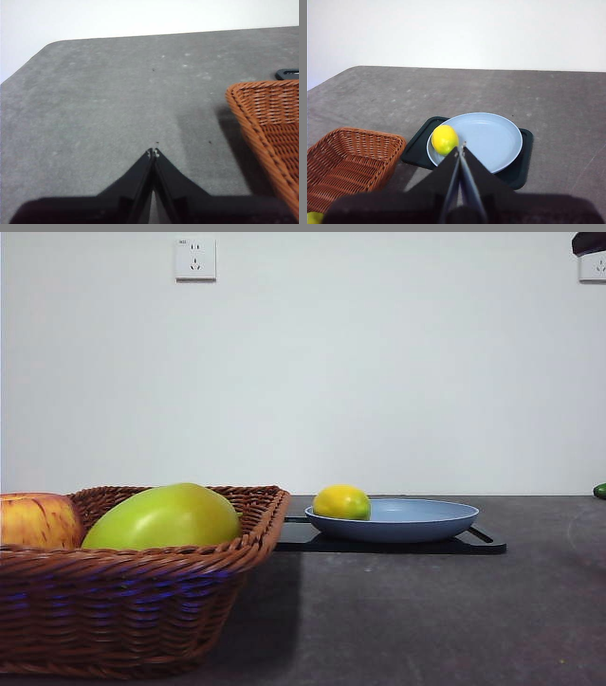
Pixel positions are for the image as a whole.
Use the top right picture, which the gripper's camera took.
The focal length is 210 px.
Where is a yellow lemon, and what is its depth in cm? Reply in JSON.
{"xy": [444, 139], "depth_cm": 41.7}
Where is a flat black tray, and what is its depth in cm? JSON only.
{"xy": [417, 144], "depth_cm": 49.2}
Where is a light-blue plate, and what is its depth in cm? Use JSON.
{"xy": [494, 140], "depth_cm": 46.2}
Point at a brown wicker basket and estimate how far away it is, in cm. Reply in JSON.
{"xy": [349, 159], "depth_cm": 46.8}
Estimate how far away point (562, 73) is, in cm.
70.4
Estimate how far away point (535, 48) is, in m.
0.710
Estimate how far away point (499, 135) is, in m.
0.470
